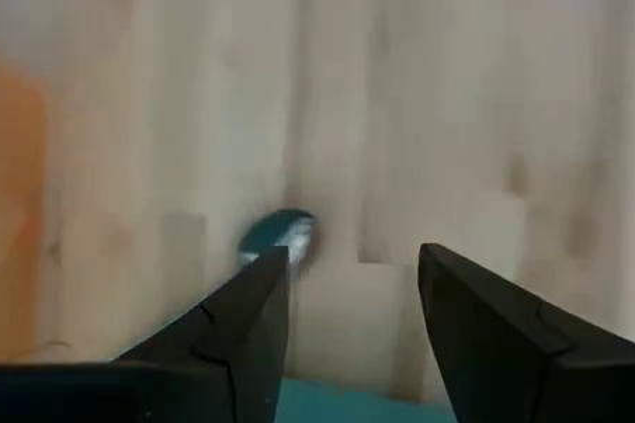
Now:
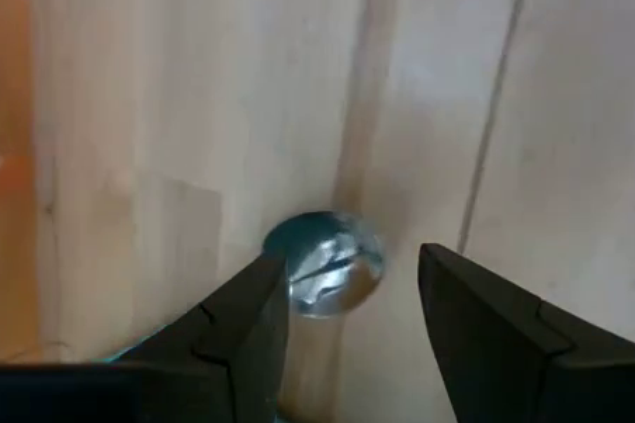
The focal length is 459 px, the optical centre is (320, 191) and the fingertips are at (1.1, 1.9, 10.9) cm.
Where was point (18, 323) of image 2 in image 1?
[21, 334]
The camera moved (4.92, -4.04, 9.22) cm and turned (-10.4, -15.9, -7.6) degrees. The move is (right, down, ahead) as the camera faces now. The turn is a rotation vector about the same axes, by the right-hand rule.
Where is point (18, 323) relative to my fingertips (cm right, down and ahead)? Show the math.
Match in image 1: (21, 334)
Lens distortion: small
Without the rotation = (21, 334) rotated by (10.4, 15.9, 7.6) degrees = (176, 208)
Shift in x = 176 - 18 = 158 px
Pixels from centre = 176 - 320 = -144 px
Depth = (focal length * move right - pixels from centre * move ahead) / shift = (459 * 4.92 - (-144) * 9.22) / 158 = (2258.28 - (-1327.68)) / 158 = 3585.96 / 158 = 22.7 cm
Right of the camera ~ -15.1 cm
Down from the camera ~ 6.6 cm
Offset = (right, down, depth) - fingertips = (-15.1, 6.6, 22.7) - (1.1, 1.9, 10.9) = (-16.2, 4.7, 11.8) cm
Would the fingertips close on that exact spot? no
